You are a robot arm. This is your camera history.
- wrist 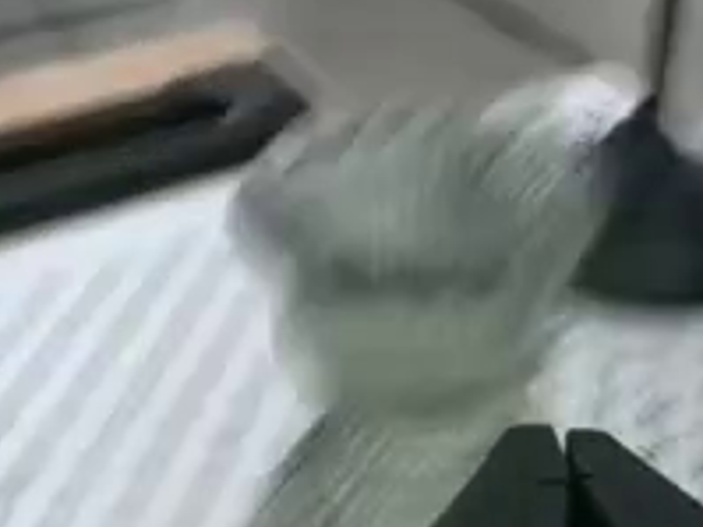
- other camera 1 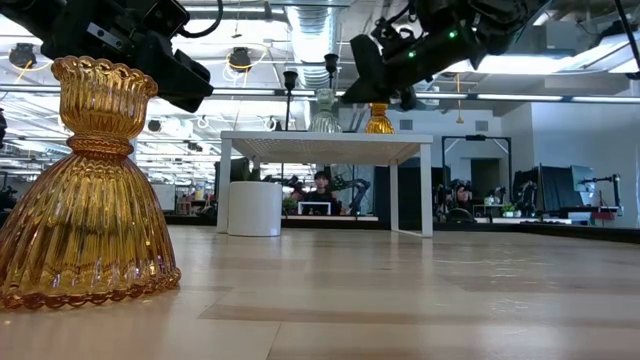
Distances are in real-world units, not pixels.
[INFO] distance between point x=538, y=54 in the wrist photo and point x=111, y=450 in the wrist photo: 2.54 metres
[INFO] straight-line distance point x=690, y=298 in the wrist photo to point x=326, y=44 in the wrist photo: 2.56 metres
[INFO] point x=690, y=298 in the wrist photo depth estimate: 0.25 metres
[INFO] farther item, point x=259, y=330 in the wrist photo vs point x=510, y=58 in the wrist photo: point x=510, y=58 in the wrist photo
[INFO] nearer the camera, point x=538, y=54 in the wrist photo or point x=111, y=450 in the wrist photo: point x=111, y=450 in the wrist photo
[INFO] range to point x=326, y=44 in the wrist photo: 2.75 metres
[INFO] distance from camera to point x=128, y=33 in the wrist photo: 2.83 metres
